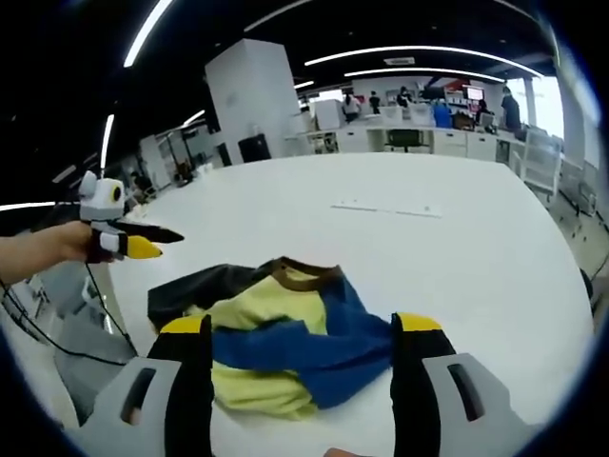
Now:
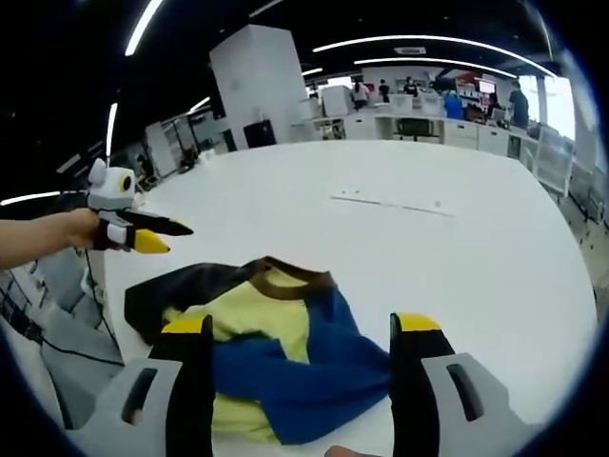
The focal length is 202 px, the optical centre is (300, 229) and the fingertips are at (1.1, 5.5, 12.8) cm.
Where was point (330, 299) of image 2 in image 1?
[341, 286]
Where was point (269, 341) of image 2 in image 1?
[295, 322]
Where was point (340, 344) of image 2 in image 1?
[353, 320]
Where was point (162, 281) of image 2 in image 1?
[185, 281]
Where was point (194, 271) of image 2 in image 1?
[217, 271]
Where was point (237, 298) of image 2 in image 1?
[263, 291]
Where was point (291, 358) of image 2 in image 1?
[316, 333]
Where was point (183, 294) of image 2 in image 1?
[206, 292]
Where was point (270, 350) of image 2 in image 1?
[297, 329]
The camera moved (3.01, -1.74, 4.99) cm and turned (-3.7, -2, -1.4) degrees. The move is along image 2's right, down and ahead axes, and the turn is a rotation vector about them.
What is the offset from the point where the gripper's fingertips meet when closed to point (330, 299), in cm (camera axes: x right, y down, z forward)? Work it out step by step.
In image 1: (341, 286)
Lens distortion: small
Without the rotation = (341, 286) rotated by (3.7, 2, 1.4) degrees = (346, 274)
Shift in y = 274 - 299 = -25 px
Pixels from centre = 274 - 229 = 45 px
Depth = (focal length * move down - pixels from centre * move ahead) / shift = (202 * (-1.74) - 45 * 4.99) / (-25) = (-351.48 - 224.55) / (-25) = -576.03 / (-25) = 23.0 cm
Right of the camera ~ 3.5 cm
Down from the camera ~ 8.4 cm
From the fingertips = (right, down, depth) - fingertips = (3.5, 8.4, 23.0) - (1.1, 5.5, 12.8) = (2.4, 2.9, 10.2) cm
Would the fingertips close on that exact spot? no
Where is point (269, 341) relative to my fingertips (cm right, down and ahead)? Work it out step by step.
In image 1: (295, 322)
Lens distortion: too large to triangulate
Depth ~ 18.3 cm
Right of the camera ~ -3.2 cm
Down from the camera ~ 11.5 cm
From the fingertips = (right, down, depth) - fingertips = (-3.2, 11.5, 18.3) - (1.1, 5.5, 12.8) = (-4.3, 6.0, 5.5) cm
Would the fingertips close on that exact spot? no
